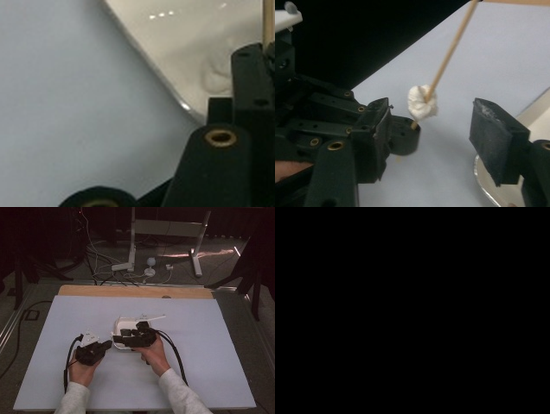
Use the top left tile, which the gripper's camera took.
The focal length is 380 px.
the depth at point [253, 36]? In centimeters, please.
22.6
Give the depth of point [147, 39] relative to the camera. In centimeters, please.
22.8
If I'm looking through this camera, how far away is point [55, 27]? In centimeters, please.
23.9
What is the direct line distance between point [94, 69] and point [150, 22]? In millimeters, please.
47
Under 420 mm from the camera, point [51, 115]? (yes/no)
Yes
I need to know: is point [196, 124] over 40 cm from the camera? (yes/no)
No
